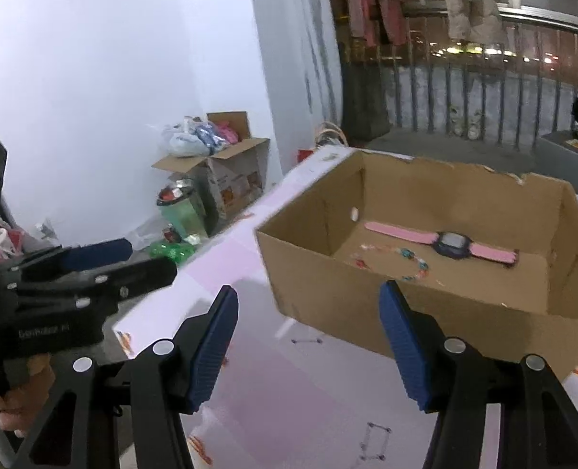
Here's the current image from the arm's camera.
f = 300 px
How much extra depth does point [376, 136] have over point [108, 228] in m?
0.821
How much extra depth does point [429, 71] have over point [207, 369] in m?
1.760
How much extra depth does point [187, 272] have over point [179, 377] in m?
0.342
